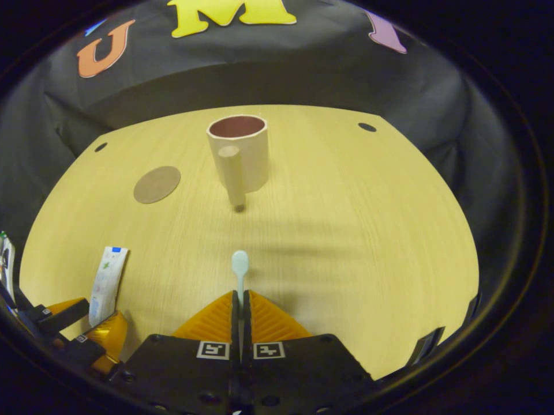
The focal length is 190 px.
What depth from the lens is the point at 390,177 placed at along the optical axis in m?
0.306

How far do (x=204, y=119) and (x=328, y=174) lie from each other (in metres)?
0.381

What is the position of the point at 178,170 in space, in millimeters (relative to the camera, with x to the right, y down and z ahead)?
(-177, -80, 296)

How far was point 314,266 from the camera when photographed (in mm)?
204

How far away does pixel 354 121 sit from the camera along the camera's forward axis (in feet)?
1.482

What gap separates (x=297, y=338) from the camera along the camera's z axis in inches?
2.97

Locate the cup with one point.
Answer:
[239,151]

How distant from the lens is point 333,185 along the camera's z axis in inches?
11.18

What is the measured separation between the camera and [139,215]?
0.233m

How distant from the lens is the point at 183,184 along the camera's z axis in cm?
27.4

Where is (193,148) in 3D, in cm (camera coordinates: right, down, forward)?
(-17.1, -14.4, 34.1)

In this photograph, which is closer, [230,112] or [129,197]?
[129,197]

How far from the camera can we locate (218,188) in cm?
27.3

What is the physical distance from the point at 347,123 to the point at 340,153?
7.33 inches

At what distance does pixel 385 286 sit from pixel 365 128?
17.38 inches

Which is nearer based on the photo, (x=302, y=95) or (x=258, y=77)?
(x=258, y=77)

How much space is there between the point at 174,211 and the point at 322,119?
0.441 m

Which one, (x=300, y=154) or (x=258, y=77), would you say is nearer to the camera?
(x=300, y=154)

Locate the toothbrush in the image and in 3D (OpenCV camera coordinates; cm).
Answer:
[239,271], at (-2.7, 5.6, 13.3)
